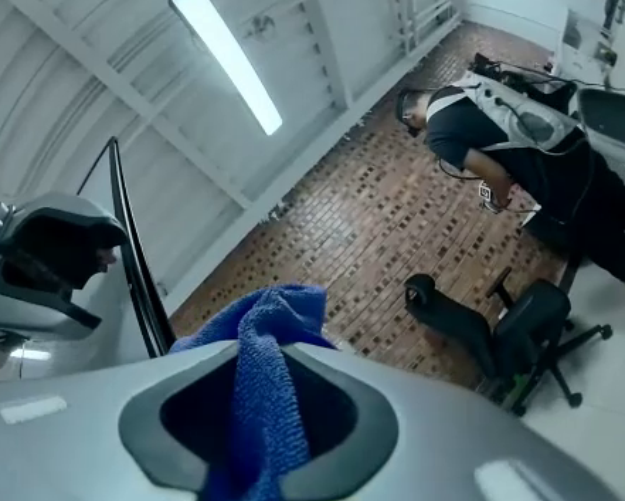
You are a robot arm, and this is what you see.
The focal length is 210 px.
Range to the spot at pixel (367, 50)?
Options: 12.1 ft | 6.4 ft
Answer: 6.4 ft
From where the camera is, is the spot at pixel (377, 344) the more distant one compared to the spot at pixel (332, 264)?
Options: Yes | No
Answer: No
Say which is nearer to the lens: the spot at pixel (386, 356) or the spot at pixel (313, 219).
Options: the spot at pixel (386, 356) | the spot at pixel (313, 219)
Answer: the spot at pixel (386, 356)
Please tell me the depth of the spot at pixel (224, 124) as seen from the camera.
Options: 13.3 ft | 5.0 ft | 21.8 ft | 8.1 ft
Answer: 5.0 ft
